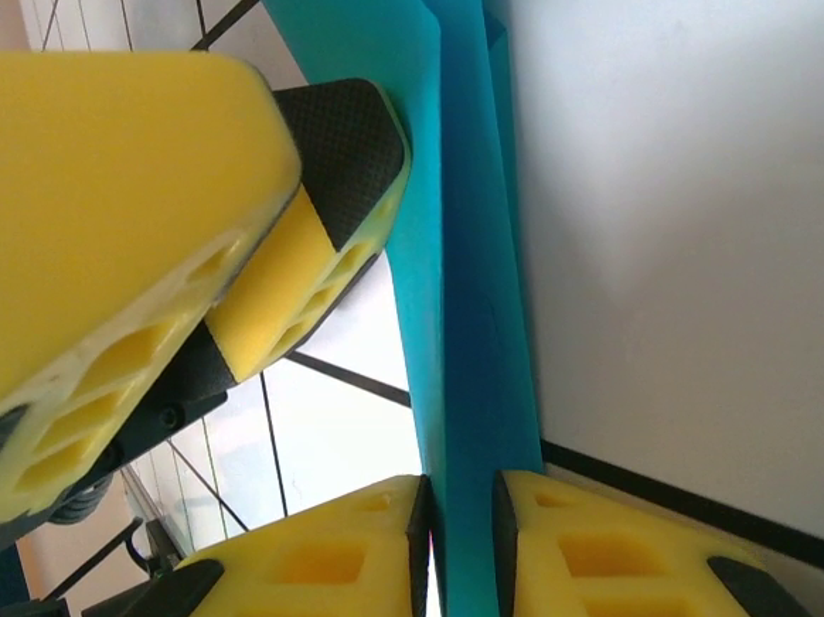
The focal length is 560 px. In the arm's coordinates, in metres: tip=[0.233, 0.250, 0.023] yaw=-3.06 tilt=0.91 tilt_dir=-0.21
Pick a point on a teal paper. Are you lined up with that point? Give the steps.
Teal paper: at (465, 303)
Spot straight below the gripper: (462, 501)
Error right in the image ≈ -0.008 m
Error up in the image ≈ 0.031 m
Image right, in the arm's axes = (cos(yaw), sin(yaw)) = (cos(-3.06), sin(-3.06)) = (-0.997, -0.082)
Image up, in the arm's axes = (-sin(yaw), cos(yaw)) = (0.082, -0.997)
Move = error right · image right + error up · image up = -0.008 · (-0.997, -0.082) + 0.031 · (0.082, -0.997) = (0.011, -0.030) m
Goal = tip + move = (0.233, 0.250) + (0.011, -0.030) = (0.244, 0.220) m
Distance to move = √(0.011² + (-0.030)²) = 0.032 m
Lined up (within 0.02 m)? 0.032 ≥ 0.02, so no
